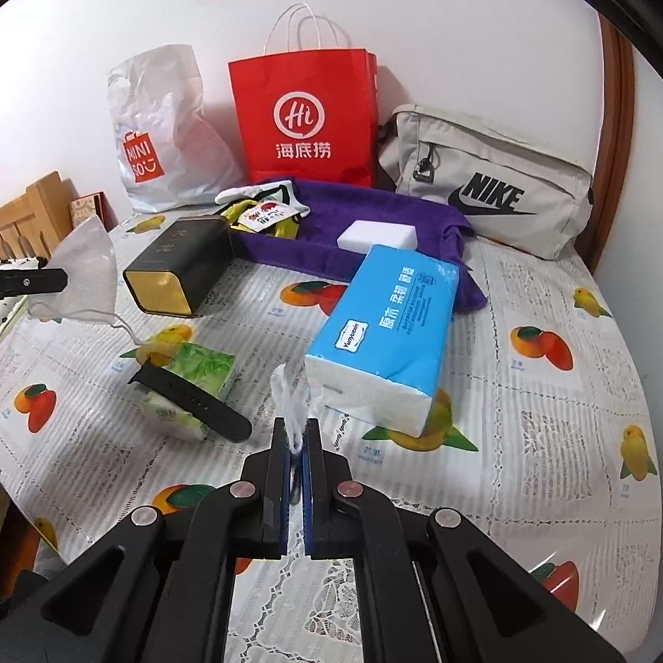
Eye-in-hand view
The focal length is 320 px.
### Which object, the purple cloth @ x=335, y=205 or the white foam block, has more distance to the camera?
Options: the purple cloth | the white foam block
the purple cloth

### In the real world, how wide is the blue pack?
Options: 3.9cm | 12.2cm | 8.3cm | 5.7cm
8.3cm

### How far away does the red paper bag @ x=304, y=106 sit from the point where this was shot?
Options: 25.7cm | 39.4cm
39.4cm

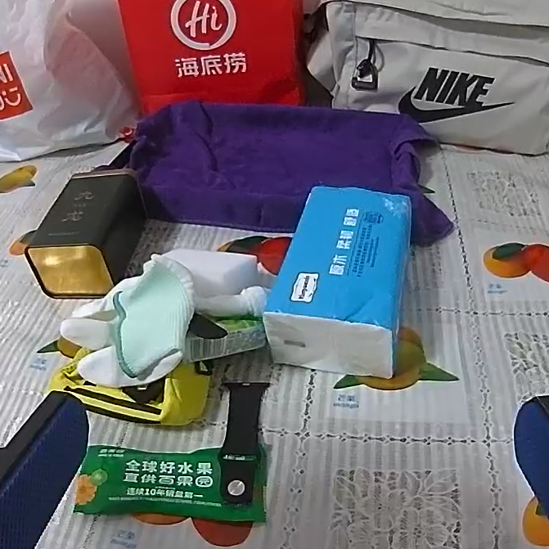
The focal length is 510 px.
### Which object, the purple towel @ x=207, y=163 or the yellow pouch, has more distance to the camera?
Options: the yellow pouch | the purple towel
the purple towel

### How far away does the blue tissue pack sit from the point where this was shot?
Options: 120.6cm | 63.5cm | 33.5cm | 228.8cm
33.5cm

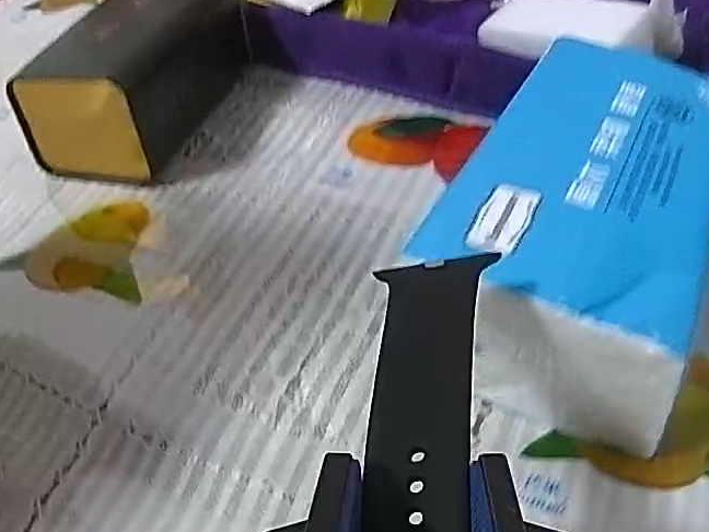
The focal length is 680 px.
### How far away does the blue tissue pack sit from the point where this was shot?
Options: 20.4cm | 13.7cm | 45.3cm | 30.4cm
20.4cm

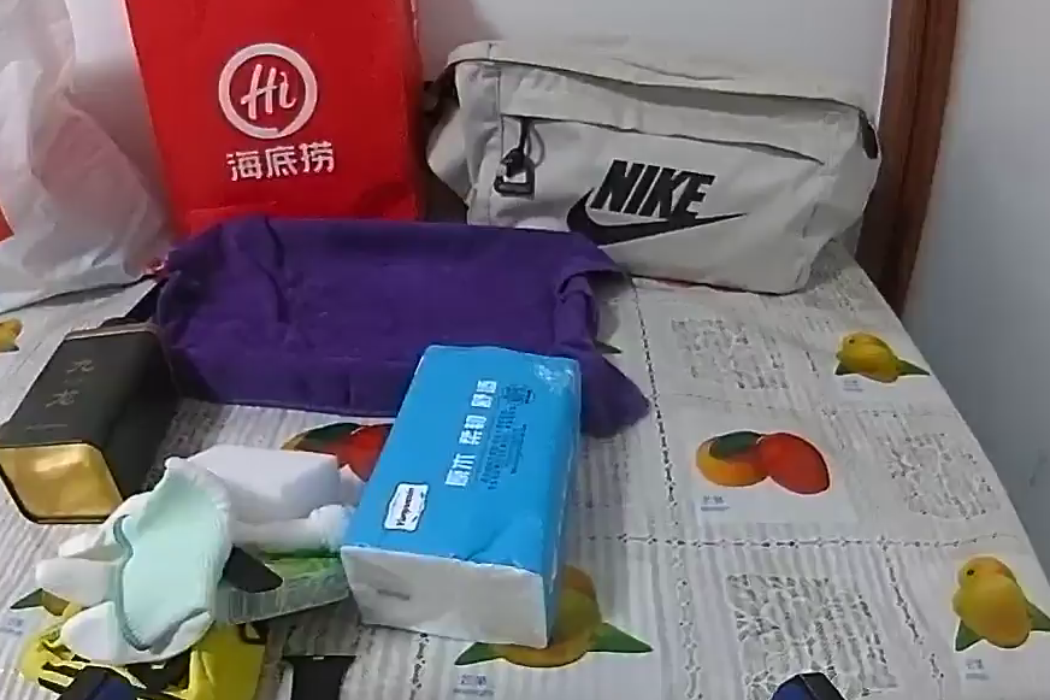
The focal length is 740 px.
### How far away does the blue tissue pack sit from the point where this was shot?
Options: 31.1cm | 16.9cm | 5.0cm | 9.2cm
31.1cm

